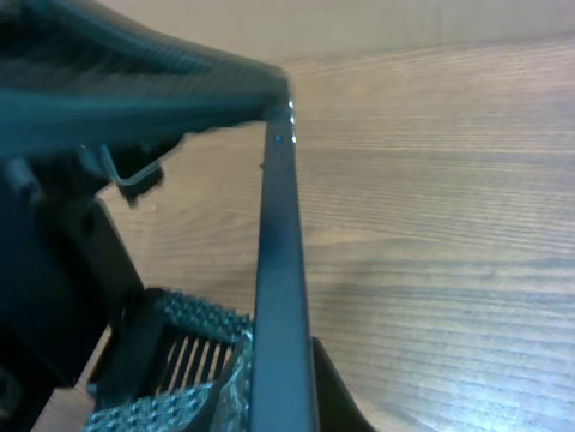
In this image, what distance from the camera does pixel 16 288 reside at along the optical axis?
0.11 m

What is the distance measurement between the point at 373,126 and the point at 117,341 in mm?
311

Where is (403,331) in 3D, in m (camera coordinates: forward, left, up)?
(0.256, -0.077, -0.077)

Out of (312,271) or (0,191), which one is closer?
(0,191)

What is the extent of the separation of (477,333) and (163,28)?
0.55 metres

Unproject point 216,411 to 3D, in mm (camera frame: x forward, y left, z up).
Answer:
(63, 11, -31)

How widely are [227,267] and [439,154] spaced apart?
20.9 centimetres

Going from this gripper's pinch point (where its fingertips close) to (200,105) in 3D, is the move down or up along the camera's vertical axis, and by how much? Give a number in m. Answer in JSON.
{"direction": "up", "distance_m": 0.053}

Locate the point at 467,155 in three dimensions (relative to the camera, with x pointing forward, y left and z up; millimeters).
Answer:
(324, -152, 51)

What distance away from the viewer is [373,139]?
0.37m

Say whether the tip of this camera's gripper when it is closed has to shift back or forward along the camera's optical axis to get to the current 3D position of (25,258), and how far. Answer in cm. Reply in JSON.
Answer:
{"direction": "forward", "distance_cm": 2.1}

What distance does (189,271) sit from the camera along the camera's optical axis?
1.148 feet

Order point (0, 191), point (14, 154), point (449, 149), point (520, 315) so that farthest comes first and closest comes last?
1. point (449, 149)
2. point (520, 315)
3. point (0, 191)
4. point (14, 154)

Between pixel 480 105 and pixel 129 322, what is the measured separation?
34.3cm

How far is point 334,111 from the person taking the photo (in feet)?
1.38

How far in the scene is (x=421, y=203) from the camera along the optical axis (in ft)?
1.02

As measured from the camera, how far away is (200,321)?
0.504ft

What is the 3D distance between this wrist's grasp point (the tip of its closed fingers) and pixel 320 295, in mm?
201

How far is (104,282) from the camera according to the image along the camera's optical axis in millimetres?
142

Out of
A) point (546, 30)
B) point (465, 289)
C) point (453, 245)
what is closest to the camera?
point (465, 289)

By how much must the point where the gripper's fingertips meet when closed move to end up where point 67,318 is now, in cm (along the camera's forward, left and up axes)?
(3.7, 7.6, 0.0)

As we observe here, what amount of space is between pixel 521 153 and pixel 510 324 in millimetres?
147

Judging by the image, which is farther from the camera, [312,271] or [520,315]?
[312,271]

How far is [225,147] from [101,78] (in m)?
0.39

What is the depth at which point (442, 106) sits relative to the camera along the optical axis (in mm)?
368

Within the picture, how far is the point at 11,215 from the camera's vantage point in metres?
0.11

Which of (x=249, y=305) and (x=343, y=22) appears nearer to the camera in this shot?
(x=249, y=305)
